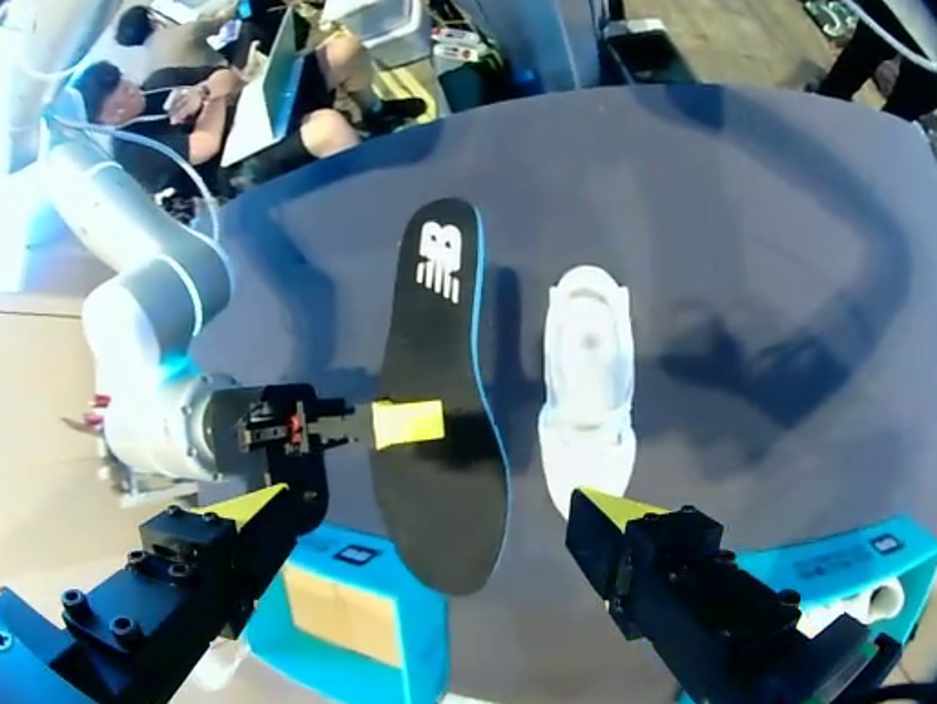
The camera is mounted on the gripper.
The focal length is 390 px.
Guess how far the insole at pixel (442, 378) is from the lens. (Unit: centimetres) 22.8 centimetres
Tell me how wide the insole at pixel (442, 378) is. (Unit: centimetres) 6.4 centimetres
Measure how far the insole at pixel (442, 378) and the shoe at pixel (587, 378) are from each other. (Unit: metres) 0.187 metres
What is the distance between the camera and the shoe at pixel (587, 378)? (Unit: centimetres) 34.8 centimetres
